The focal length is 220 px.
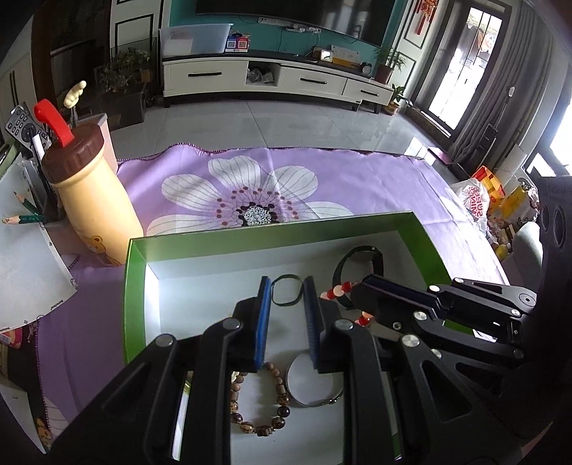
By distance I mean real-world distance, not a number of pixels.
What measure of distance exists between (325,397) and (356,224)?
16.8 centimetres

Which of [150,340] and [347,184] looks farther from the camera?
[347,184]

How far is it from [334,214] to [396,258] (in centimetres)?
10.3

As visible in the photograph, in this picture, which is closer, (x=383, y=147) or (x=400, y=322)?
(x=400, y=322)

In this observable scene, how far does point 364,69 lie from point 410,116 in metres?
1.08

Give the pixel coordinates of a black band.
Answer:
(286, 295)

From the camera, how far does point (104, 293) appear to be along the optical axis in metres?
0.16

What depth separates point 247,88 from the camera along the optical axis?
1.38 metres

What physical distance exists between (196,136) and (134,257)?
1.20 meters

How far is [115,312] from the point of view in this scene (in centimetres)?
15.7

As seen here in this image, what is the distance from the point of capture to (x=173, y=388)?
5.0 cm

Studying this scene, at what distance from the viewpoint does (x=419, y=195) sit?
0.38 metres

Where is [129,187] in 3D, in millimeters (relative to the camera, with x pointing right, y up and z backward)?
(-218, 56, -248)

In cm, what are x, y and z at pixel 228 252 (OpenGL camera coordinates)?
(-4.9, -2.1, -18.2)

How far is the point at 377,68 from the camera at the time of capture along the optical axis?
65.62 inches

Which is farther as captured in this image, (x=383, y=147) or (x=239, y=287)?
(x=383, y=147)

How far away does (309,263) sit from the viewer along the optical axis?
236 mm

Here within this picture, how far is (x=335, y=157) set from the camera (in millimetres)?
387
